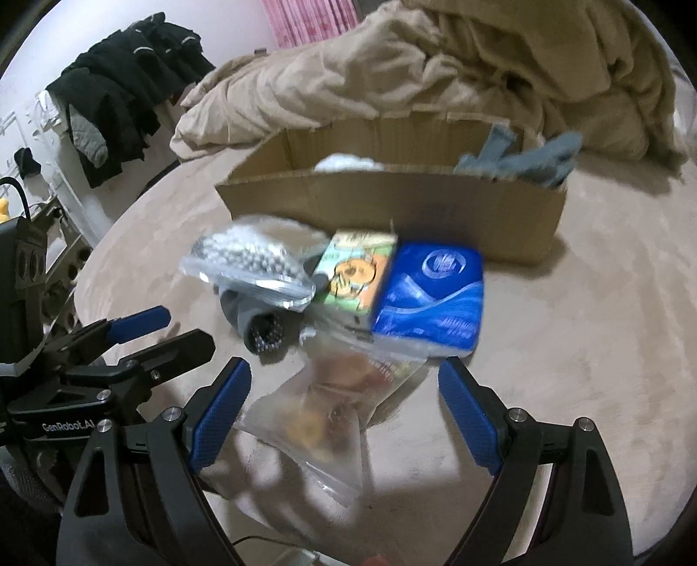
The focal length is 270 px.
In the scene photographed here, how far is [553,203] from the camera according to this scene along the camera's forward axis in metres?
0.113

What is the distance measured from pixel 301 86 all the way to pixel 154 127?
154.6 cm

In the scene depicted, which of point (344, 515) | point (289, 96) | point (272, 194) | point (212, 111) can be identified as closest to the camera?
point (344, 515)

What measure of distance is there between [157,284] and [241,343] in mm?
165

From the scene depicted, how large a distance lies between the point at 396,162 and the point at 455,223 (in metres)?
0.130

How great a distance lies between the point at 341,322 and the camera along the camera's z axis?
15.6 centimetres

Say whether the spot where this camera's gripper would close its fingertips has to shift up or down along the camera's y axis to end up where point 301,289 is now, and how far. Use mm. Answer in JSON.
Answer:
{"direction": "up", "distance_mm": 35}

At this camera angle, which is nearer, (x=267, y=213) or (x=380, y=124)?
(x=267, y=213)

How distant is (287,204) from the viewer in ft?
0.608

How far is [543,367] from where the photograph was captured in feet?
0.375

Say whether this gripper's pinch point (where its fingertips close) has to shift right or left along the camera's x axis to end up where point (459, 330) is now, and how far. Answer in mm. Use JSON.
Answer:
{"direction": "right", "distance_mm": 56}

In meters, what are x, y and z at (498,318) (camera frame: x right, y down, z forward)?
(0.093, 0.019, 0.142)

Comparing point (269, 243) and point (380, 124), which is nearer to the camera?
point (269, 243)

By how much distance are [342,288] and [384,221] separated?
0.180 feet

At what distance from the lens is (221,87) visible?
47.3 cm

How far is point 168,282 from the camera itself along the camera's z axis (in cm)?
24.7

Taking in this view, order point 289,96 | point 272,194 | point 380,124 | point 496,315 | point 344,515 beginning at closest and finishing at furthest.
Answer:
point 344,515
point 496,315
point 272,194
point 380,124
point 289,96

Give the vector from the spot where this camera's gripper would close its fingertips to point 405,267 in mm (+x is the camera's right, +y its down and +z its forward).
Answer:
(36, -47, 29)

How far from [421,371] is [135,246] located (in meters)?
0.450

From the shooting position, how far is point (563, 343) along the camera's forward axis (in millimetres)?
117

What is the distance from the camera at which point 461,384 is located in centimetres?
9.0

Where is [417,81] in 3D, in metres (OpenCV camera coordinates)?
(0.098, -0.277, 0.276)

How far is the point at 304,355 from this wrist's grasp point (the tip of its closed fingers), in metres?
0.042

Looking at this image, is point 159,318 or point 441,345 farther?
point 159,318

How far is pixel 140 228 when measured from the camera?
0.388 metres

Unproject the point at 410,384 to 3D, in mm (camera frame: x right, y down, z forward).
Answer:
(35, 53, 135)

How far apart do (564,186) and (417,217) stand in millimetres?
97
